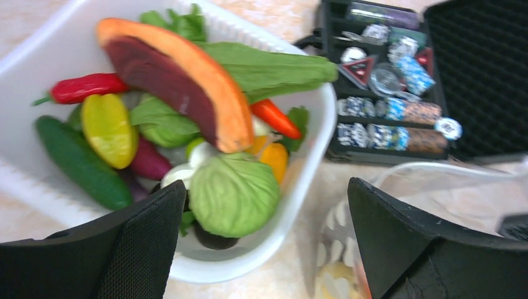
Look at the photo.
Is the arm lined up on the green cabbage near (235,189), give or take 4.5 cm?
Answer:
nope
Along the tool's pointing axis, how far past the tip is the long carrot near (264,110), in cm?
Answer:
20.1 cm
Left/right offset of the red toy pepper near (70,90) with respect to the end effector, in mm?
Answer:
left: 242 mm
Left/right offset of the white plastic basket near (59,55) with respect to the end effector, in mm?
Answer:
left: 250 mm
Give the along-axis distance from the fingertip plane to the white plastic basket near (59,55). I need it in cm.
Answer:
20.9 cm
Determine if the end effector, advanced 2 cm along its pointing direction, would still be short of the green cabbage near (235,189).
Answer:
yep
